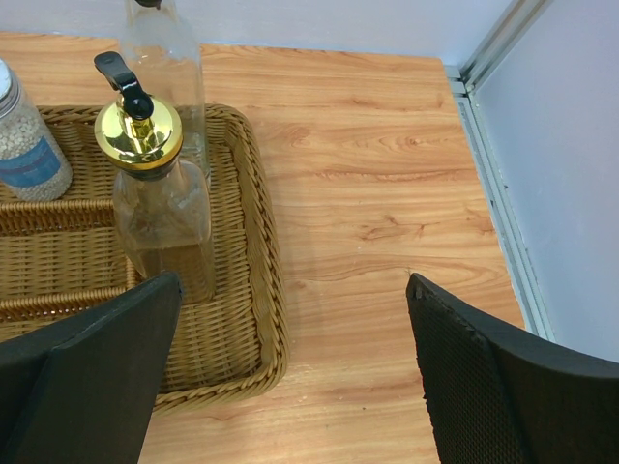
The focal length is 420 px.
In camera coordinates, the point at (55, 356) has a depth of 78 millimetres.
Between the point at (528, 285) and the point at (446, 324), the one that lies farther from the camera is the point at (528, 285).
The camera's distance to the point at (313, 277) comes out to 453 millimetres.
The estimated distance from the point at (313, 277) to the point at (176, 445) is 205 millimetres.
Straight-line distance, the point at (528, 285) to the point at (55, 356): 587 millimetres.
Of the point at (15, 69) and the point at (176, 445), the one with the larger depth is the point at (15, 69).
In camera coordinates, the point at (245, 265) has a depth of 432 millimetres.
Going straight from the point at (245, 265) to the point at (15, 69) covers 352 millimetres.
